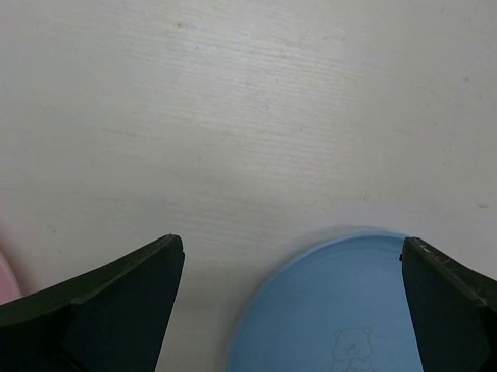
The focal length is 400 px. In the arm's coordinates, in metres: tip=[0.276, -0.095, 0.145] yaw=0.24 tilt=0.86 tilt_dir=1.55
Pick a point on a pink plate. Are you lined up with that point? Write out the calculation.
Pink plate: pixel (2, 288)
Spot straight below the gripper: (243, 213)
Gap right in the image ≈ -0.140 m
Gap up in the image ≈ -0.040 m
Image right, in the arm's axes = (cos(yaw), sin(yaw)) = (cos(0.24), sin(0.24)) = (0.971, 0.238)
Image up, in the arm's axes = (-sin(yaw), cos(yaw)) = (-0.238, 0.971)
Move = gap right · image right + gap up · image up = -0.140 · (0.971, 0.238) + (-0.040) · (-0.238, 0.971) = (-0.126, -0.072) m
Target = tip + move = (0.276, -0.095) + (-0.126, -0.072) = (0.150, -0.167) m
Distance to move = √((-0.126)² + (-0.072)²) = 0.145 m
Lined up (within 0.02 m)? 0.145 ≥ 0.02, so no
